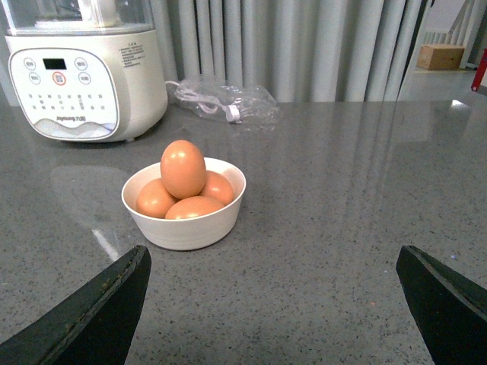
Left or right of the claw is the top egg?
left
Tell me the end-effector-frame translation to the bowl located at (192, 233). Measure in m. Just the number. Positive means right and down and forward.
(-0.052, 0.093, 0.125)
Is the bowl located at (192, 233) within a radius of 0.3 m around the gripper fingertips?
Yes.
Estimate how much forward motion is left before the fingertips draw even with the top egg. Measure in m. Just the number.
0.164
